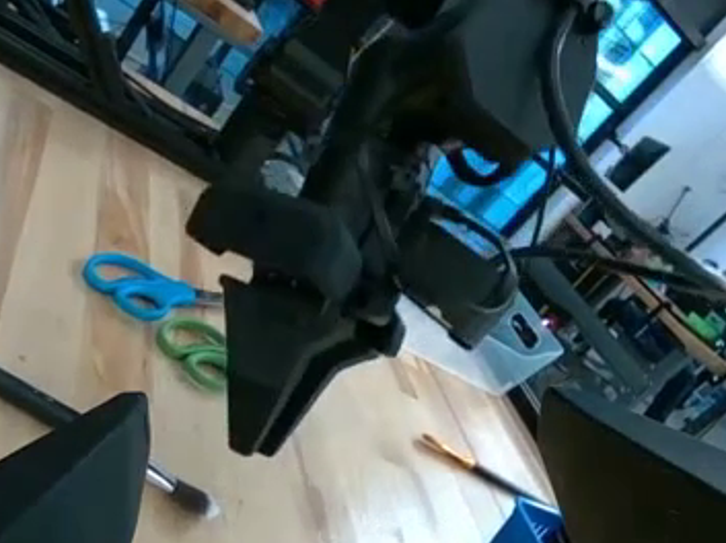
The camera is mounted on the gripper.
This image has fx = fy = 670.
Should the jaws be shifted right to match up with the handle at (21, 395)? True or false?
False.
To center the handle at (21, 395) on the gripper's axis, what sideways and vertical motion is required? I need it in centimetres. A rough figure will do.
left: 13 / down: 8
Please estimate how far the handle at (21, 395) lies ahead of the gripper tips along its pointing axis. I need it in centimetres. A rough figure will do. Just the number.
17
